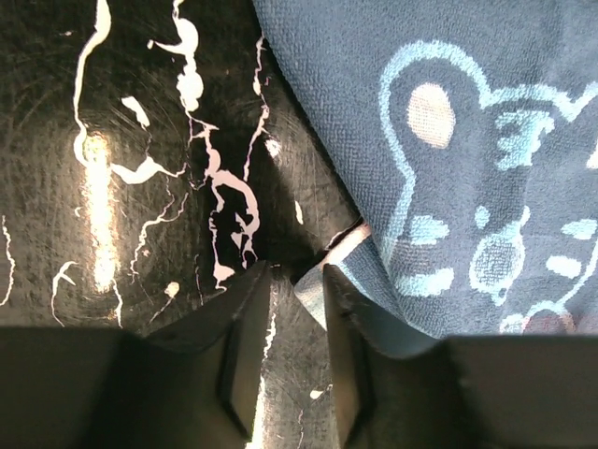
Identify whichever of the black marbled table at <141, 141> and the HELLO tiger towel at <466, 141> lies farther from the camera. the HELLO tiger towel
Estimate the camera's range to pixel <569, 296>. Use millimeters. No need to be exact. 196 mm
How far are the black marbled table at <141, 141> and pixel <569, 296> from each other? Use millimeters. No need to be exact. 224 mm
